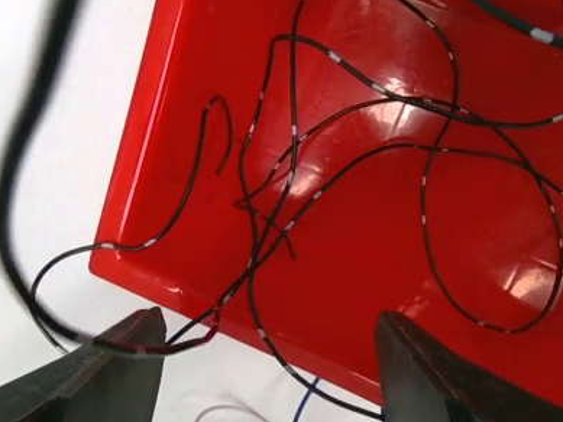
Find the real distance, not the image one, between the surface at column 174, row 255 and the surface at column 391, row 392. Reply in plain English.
The 3D distance between the surface at column 174, row 255 and the surface at column 391, row 392 comes to 8.4 centimeters.
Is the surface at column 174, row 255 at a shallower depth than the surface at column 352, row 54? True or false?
true
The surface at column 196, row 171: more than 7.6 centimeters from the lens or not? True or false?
true
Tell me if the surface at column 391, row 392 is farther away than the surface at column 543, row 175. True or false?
false
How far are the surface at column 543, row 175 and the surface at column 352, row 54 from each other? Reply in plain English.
Between the surface at column 543, row 175 and the surface at column 352, row 54, the distance is 7.9 centimeters.
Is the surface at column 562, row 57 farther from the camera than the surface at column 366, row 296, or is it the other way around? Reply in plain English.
Measured from the camera, the farther of the surface at column 562, row 57 and the surface at column 366, row 296 is the surface at column 366, row 296.
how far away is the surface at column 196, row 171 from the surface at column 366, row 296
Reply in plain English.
The segment joining the surface at column 366, row 296 and the surface at column 196, row 171 has a length of 8.4 centimeters.
